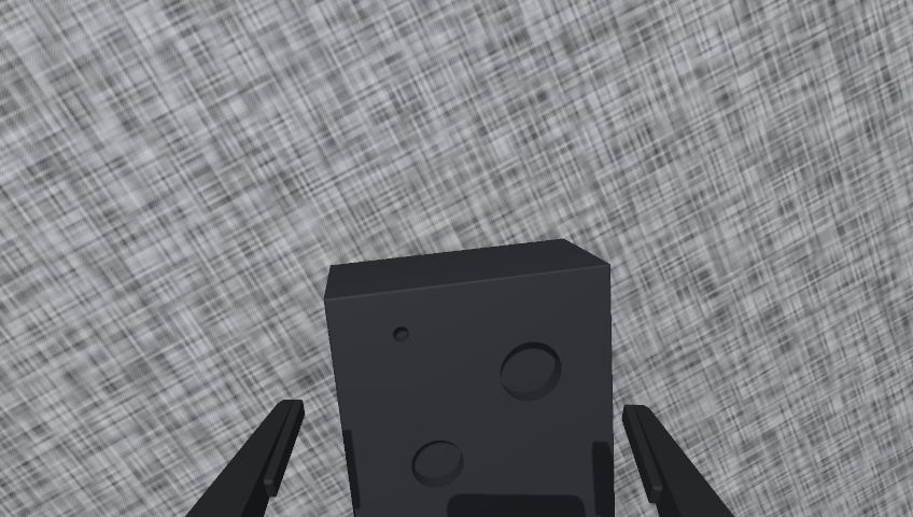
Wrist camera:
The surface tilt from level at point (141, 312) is 0 degrees.
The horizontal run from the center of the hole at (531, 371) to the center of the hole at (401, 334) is 0.037m.
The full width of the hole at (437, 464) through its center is 0.014m.
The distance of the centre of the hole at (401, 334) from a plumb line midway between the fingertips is 0.010m.
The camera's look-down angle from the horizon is 74 degrees.
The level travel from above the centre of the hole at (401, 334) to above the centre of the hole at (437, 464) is 0.039m.
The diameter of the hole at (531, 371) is 0.017m.
